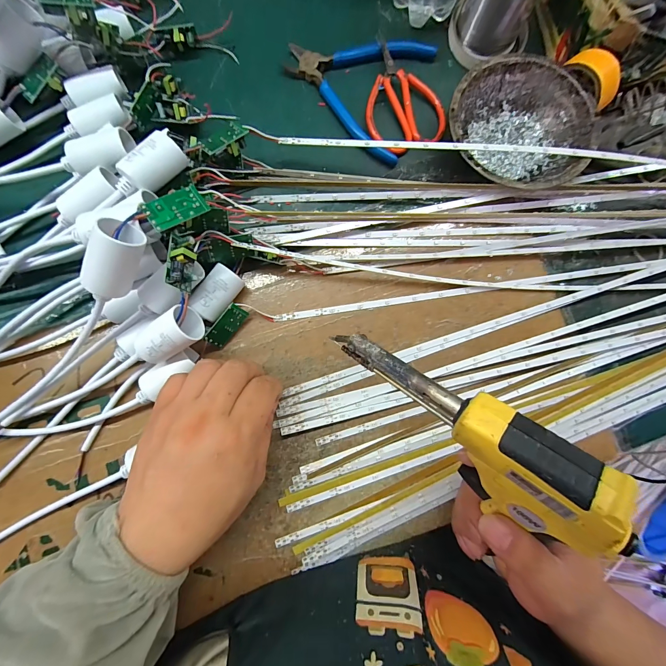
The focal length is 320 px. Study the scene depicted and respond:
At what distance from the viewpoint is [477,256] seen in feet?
0.966

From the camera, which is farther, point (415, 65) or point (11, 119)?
point (415, 65)

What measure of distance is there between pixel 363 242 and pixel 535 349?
0.180m

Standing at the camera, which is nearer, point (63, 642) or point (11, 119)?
point (63, 642)

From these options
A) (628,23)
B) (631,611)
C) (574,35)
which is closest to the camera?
(631,611)

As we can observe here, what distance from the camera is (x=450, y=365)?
281mm

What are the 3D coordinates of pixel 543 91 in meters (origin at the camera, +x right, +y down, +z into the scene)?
(0.198, -0.227, 0.303)

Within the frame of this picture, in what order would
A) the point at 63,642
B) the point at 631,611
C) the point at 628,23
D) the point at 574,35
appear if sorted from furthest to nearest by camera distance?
the point at 574,35 → the point at 628,23 → the point at 631,611 → the point at 63,642

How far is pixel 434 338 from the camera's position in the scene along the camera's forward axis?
288mm

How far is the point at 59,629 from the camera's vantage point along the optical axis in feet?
0.537

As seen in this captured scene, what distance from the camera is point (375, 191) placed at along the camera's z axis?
0.987ft

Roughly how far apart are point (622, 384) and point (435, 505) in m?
0.195

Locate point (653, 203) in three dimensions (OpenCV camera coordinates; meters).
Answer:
(0.318, -0.128, 0.319)

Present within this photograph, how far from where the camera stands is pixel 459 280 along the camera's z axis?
288 millimetres

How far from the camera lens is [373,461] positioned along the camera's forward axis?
0.269 m

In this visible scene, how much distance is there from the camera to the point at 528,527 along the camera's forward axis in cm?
18.7

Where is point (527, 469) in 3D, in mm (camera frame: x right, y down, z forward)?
(96, 68, 159)

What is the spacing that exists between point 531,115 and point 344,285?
0.832ft

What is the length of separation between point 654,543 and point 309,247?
1.070m

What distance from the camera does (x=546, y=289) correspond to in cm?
29.9

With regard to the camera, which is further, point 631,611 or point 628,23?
point 628,23

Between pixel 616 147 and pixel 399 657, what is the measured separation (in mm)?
460

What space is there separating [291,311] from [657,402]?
1.111 feet
